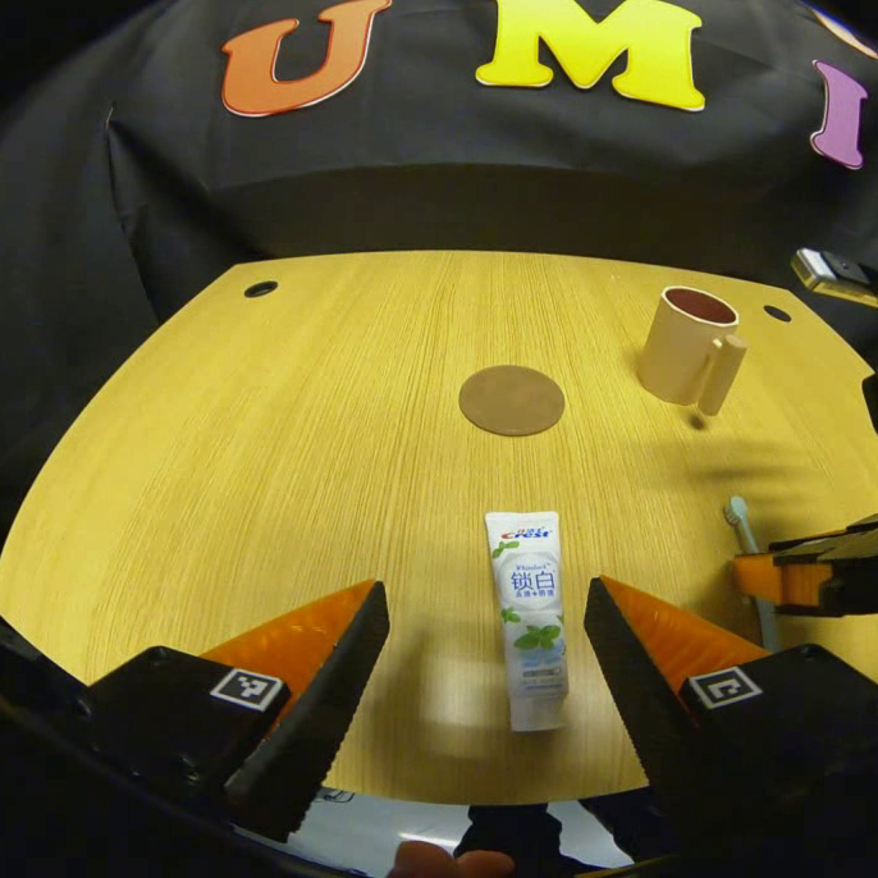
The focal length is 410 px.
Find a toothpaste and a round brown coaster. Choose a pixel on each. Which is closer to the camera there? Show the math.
Toothpaste: pixel (522, 534), depth ~ 23.5 cm
Round brown coaster: pixel (511, 399), depth ~ 34.3 cm
Depths: 23.5 < 34.3
Closer: toothpaste
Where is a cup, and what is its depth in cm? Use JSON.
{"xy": [693, 351], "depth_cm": 30.9}
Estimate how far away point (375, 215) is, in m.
0.535
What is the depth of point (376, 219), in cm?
54.1
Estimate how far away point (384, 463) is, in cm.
28.9
